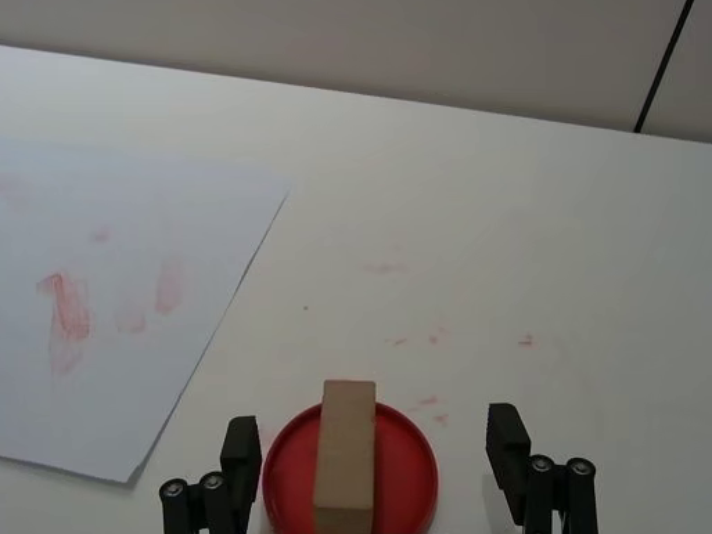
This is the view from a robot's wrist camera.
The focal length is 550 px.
What's the depth of the surface at (42, 350) in this frame in inches? Roughly is fine.
Answer: 10
Which one is farther, camera-wise: the surface at (693, 58) or the stamp near (348, 459)?
Answer: surface at (693, 58)
Compute the depth of the surface at (640, 515) in camera coordinates. Give it in inches. Roughly is fine.
Answer: 8
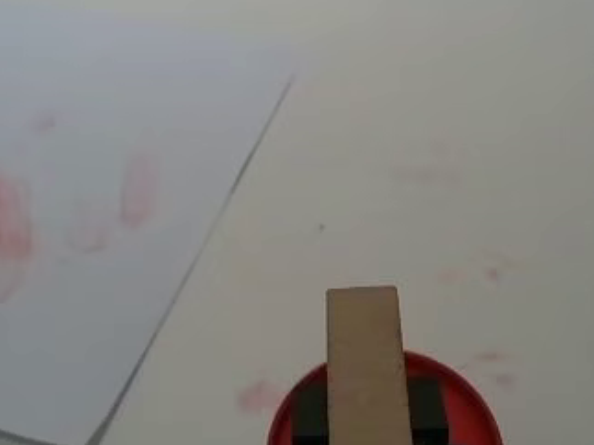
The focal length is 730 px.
What's the depth of the surface at (565, 76) in this frame in inches? Roughly is fine.
Answer: 13
Which one is farther, camera-wise: the surface at (219, 43) or the tan block near (365, 396)?
Answer: surface at (219, 43)
Compute the depth of the surface at (387, 179) in camera coordinates. Give it in inches. Roughly is fine.
Answer: 11
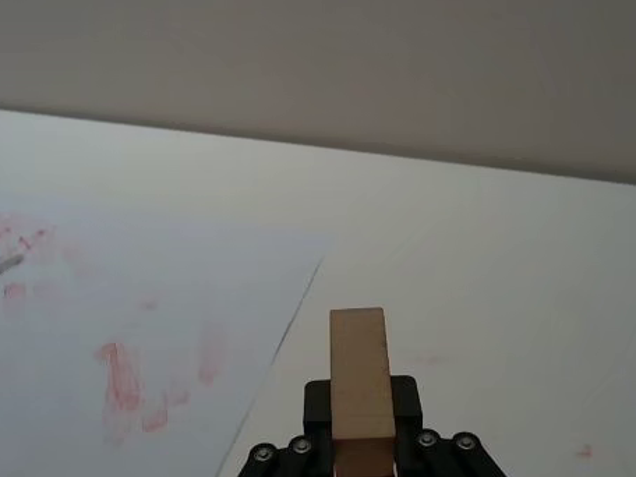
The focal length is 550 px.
What's the depth of the surface at (84, 247) in this frame in inches? Roughly is fine.
Answer: 15
Which one is farther, camera-wise: the surface at (522, 433) or the stamp near (359, 382)?
Answer: surface at (522, 433)
Compute the depth of the surface at (262, 254) in camera coordinates. Give it in inches. Roughly is fine.
Answer: 14
